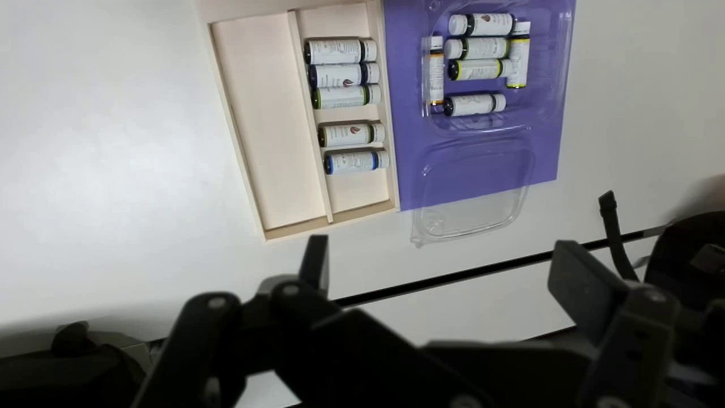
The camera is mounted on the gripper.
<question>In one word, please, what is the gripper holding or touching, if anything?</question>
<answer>Nothing</answer>
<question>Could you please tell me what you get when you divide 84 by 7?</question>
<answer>It is twelve</answer>
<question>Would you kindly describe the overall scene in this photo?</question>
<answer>A pale tabletop is seen from above, with a divided wooden tray holding a column of small labelled bottles. Beside it, an open clear plastic container with more of these bottles rests on a purple sheet. Dark gripper parts fill much of the bottom of the view.</answer>
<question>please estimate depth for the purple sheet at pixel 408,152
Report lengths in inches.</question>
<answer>21.2 inches</answer>
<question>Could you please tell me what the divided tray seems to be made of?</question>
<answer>It seems to be made of light-coloured wood.</answer>
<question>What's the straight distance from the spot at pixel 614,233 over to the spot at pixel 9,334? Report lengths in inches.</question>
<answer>34.0 inches</answer>
